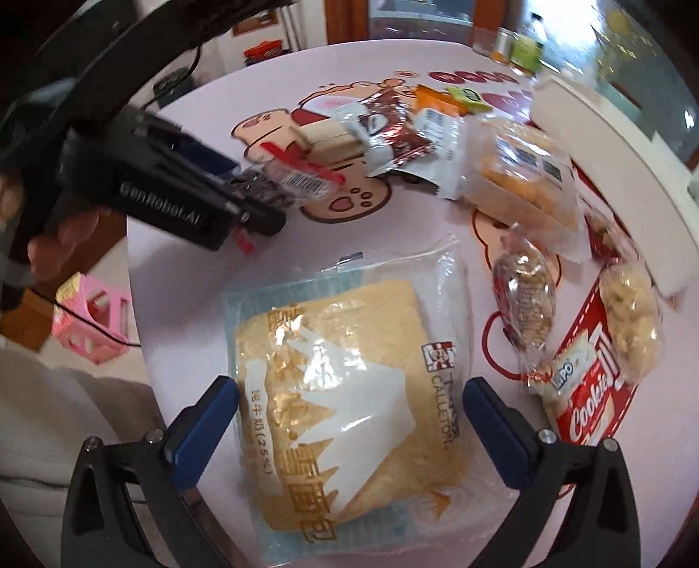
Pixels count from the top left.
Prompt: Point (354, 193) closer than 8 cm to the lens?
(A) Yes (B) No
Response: B

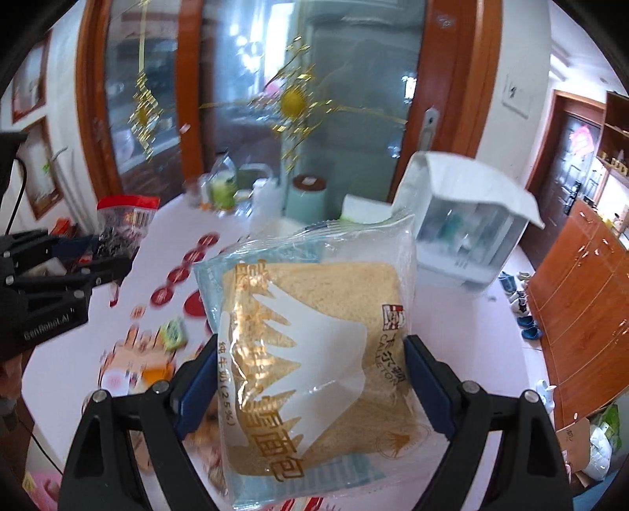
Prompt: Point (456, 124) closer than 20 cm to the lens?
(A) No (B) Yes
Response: A

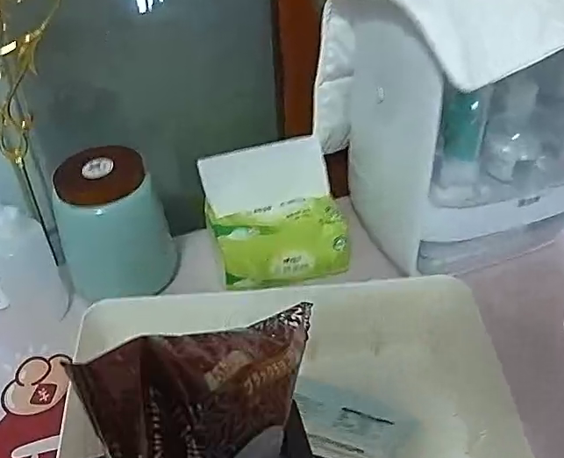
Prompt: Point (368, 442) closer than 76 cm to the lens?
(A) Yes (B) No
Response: A

